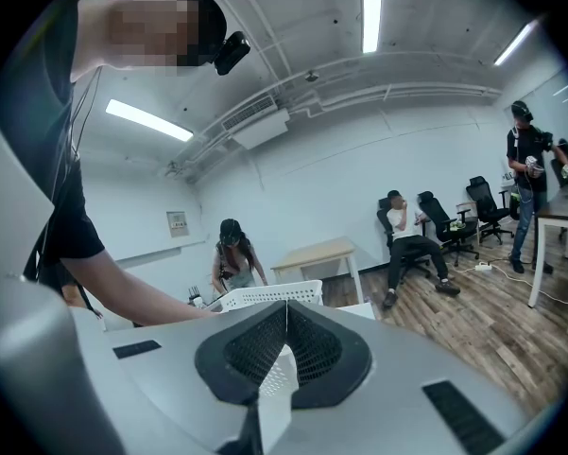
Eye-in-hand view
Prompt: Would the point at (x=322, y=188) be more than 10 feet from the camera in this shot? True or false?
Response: False.

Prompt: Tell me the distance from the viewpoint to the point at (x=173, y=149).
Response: Approximately 7.3 feet.

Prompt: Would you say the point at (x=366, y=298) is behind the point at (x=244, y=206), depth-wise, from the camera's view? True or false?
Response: False.

